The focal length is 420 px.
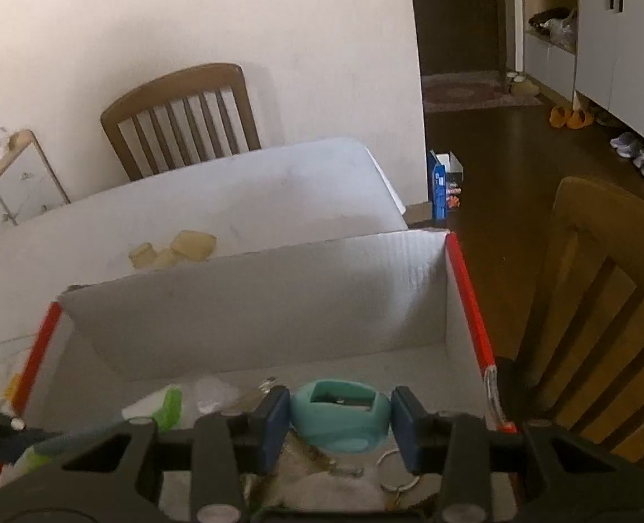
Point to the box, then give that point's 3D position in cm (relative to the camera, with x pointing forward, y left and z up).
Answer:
(263,309), at (27.5, 3.9, -3.2)

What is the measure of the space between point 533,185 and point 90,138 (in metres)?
1.780

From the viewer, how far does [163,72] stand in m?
1.115

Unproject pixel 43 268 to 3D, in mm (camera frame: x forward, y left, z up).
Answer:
(513, 409, 0)

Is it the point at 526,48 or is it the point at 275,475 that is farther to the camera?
the point at 526,48

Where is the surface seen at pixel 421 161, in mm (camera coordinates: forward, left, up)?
(1420, -347, 360)

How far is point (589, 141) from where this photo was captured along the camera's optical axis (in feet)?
6.188

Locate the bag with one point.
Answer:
(157, 409)

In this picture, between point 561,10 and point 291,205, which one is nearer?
point 291,205

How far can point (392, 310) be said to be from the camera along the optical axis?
0.275m

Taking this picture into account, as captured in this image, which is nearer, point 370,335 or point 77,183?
point 370,335

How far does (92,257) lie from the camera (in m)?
0.496

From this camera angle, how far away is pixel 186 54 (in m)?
1.091

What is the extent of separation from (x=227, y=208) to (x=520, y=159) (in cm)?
178.1

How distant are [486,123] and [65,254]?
2.238 metres

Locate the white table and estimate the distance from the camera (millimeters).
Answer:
(241,192), 523 millimeters

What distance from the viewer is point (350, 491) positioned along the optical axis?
18.0 centimetres

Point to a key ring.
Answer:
(397, 476)

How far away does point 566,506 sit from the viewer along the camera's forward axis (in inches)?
1.94

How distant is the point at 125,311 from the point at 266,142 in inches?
44.45

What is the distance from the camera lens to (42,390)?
221 mm
